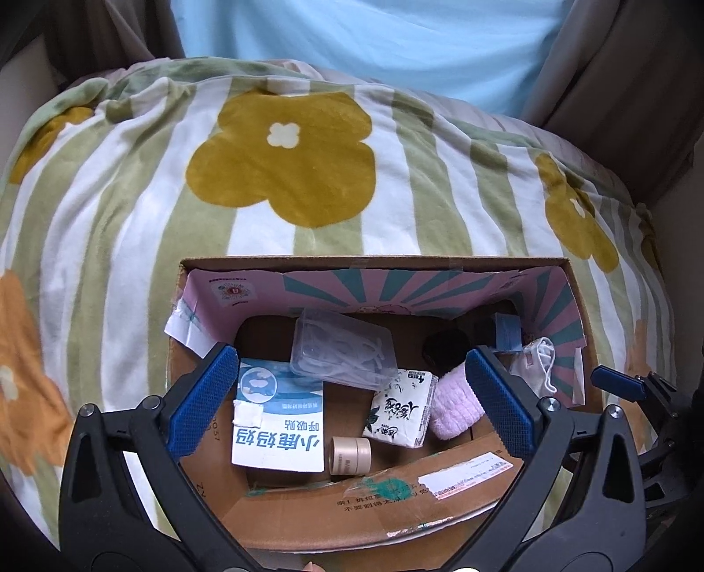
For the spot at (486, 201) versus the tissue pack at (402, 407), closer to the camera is the tissue pack at (402, 407).
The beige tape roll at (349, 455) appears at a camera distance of 0.18 meters.
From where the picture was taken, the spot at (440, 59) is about 0.55 meters away.
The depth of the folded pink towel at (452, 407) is 0.20 meters.
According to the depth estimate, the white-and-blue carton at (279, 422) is 0.17 meters from the camera.
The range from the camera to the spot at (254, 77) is 0.36 meters.
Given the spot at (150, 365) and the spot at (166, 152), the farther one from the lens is the spot at (166, 152).
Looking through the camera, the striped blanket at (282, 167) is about 0.31 meters away.
